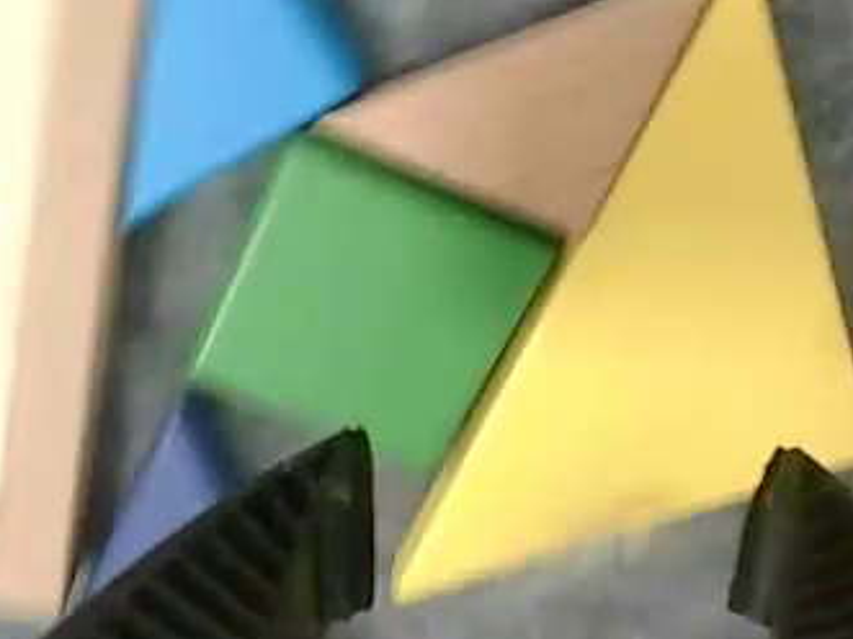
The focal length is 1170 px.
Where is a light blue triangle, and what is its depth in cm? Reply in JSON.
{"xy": [228, 27], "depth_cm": 13.0}
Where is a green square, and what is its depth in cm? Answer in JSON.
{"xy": [369, 302], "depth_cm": 14.4}
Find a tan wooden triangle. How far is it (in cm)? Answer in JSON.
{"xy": [532, 106], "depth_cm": 13.3}
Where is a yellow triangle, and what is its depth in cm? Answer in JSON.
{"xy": [691, 313], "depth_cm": 14.5}
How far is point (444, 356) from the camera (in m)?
0.146
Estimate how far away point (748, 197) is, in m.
0.139
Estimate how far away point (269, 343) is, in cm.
14.7
